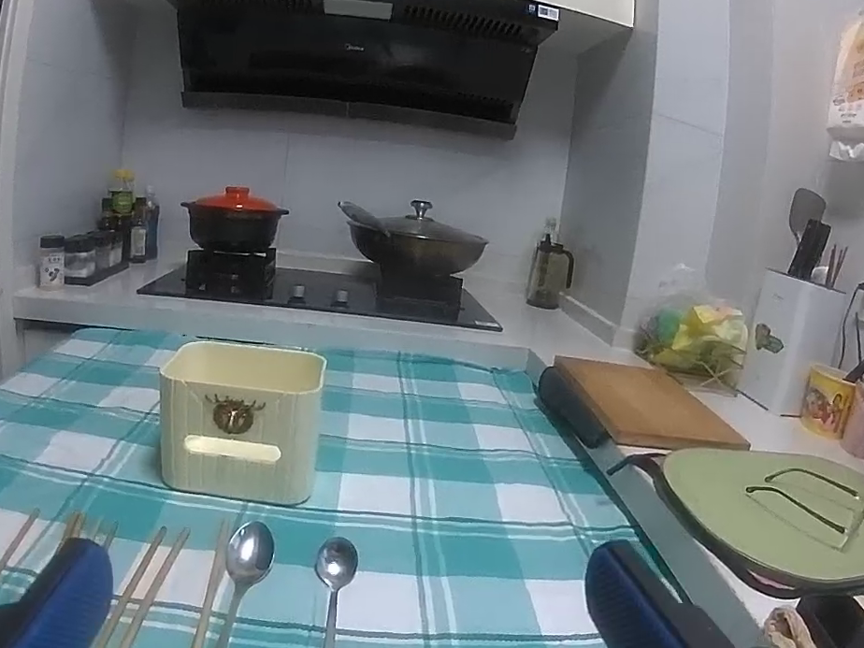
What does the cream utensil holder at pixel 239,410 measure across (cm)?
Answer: I'd say 15.4 cm.
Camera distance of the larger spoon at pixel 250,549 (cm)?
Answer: Close to 46.6 cm.
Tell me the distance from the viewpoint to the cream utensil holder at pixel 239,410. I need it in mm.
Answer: 533 mm or so.
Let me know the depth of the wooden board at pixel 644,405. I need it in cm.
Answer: 72.5 cm from the camera.
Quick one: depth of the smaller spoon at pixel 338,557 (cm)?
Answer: Somewhere near 47.1 cm.
